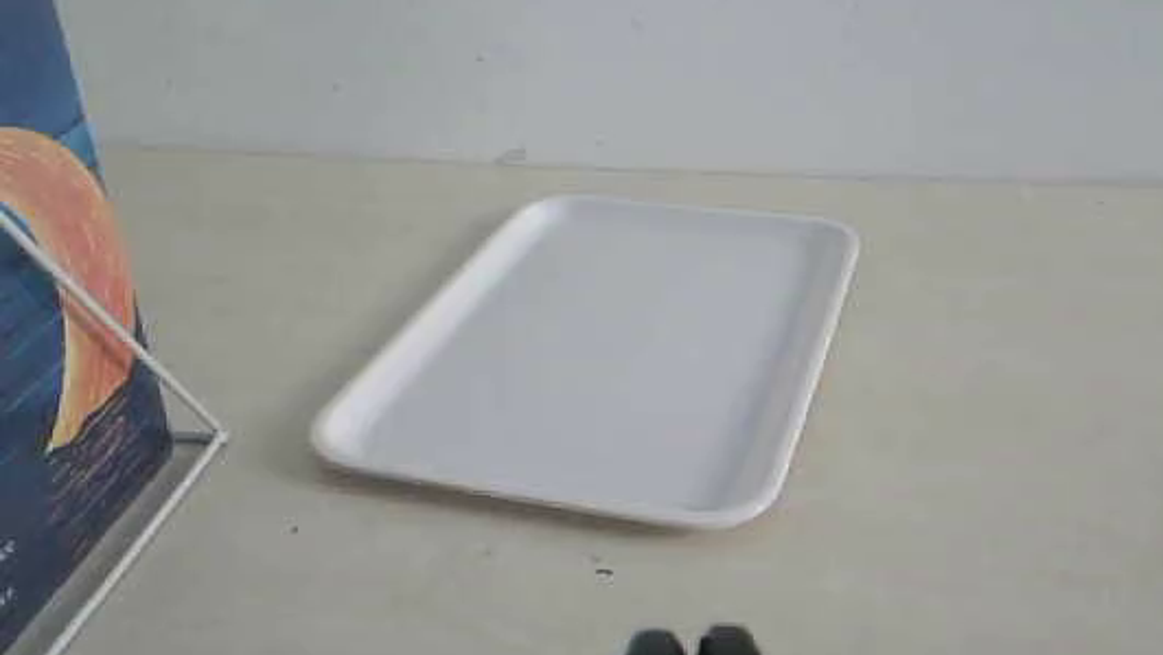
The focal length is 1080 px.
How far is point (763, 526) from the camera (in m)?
0.405
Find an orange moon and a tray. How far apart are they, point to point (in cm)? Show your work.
Orange moon: at (75, 358), depth ~ 37.9 cm
Tray: at (603, 358), depth ~ 49.6 cm
Gap in the image plane ~ 17.3 cm
Depth gap = 49.6 - 37.9 = 11.7 cm
Total distance = sqrt(gap in the image plane**2 + depth gap**2) = sqrt(17.3**2 + 11.7**2) = 20.9 cm
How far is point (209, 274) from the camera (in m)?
0.577
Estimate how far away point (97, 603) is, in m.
0.380
